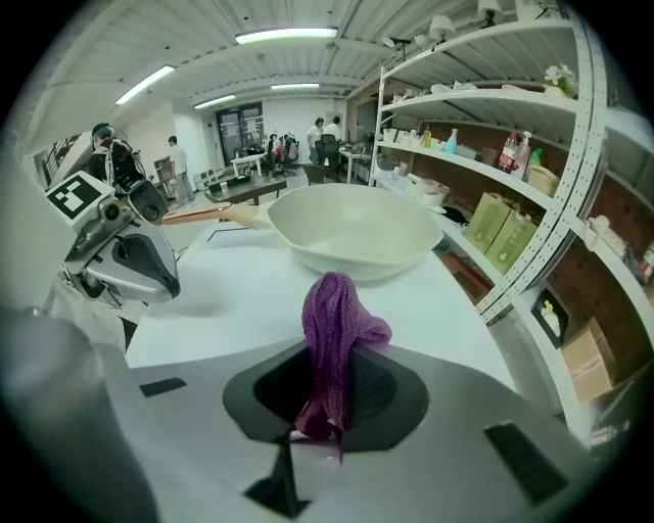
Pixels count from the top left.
Depth of the spot at <225, 276> from the viewer, in centimetres?
25.7 centimetres
which one closer to camera, the spot at <245, 131> or the spot at <307, 207>?
the spot at <307, 207>
What's the z-distance of the spot at <342, 302> from the camera, in centimetres?
9.6 centimetres
Compared with the spot at <366, 301>, is the spot at <347, 362> closer to the camera? Return a boolean.
true
Say the depth of the spot at <257, 147>. Use centimetres.
348.3 centimetres
